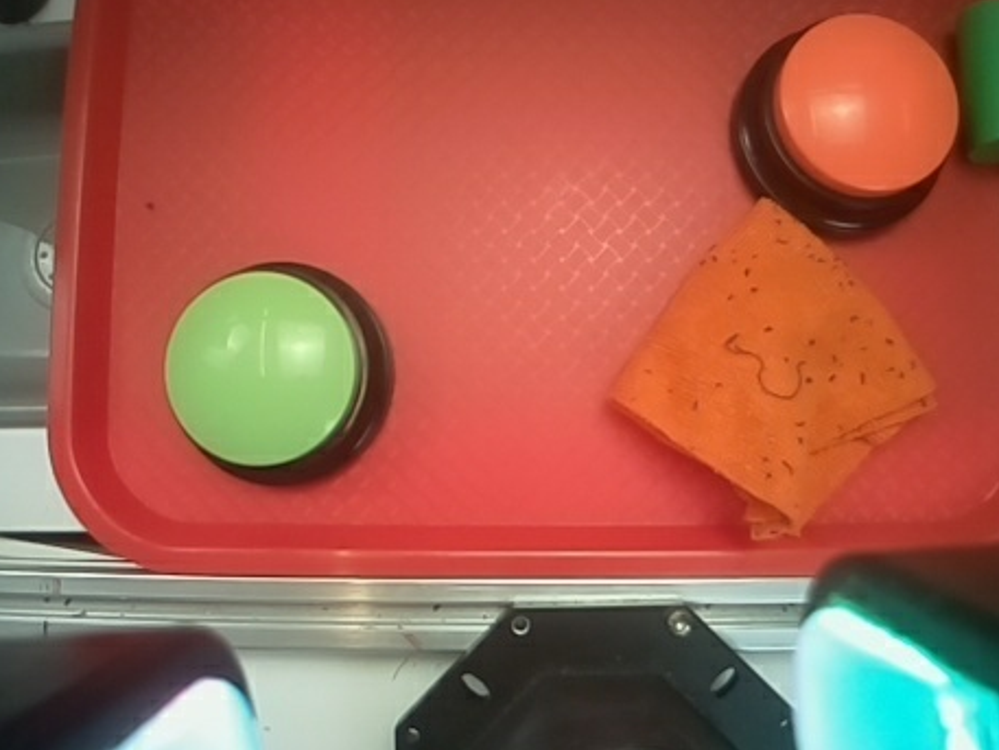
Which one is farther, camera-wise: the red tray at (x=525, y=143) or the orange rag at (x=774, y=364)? the red tray
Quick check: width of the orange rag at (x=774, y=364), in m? 0.102 m
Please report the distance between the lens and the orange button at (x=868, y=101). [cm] 26.1 cm
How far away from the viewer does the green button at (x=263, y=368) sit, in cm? 25.7 cm
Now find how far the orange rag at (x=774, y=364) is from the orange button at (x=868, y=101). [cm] 10.6 cm
